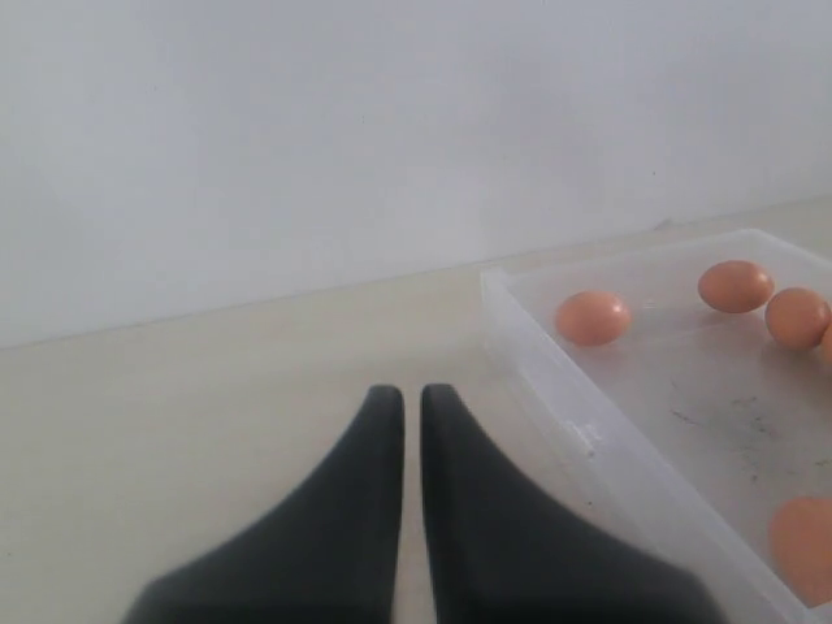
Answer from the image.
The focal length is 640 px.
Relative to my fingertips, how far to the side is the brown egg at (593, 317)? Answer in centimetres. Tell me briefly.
For the brown egg at (593, 317): 13.4 centimetres right.

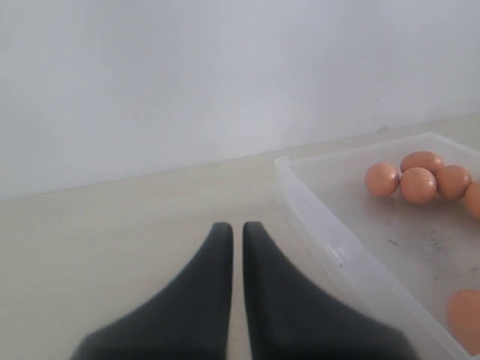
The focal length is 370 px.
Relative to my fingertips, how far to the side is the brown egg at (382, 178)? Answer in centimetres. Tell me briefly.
For the brown egg at (382, 178): 18.6 centimetres right.

